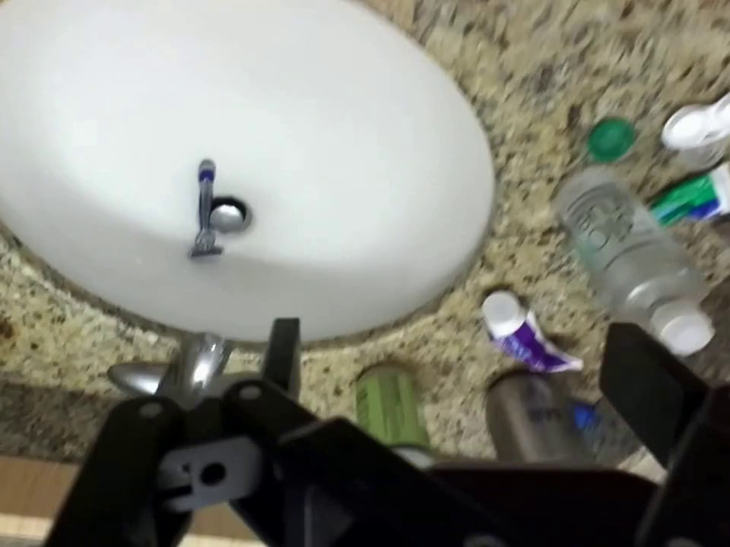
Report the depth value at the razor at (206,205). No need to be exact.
Around 43cm.
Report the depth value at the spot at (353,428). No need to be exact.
Around 10cm.
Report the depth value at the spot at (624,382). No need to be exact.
Around 15cm.
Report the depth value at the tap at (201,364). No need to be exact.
Around 45cm.
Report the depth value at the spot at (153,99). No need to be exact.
Around 38cm.
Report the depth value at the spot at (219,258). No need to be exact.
Around 47cm.
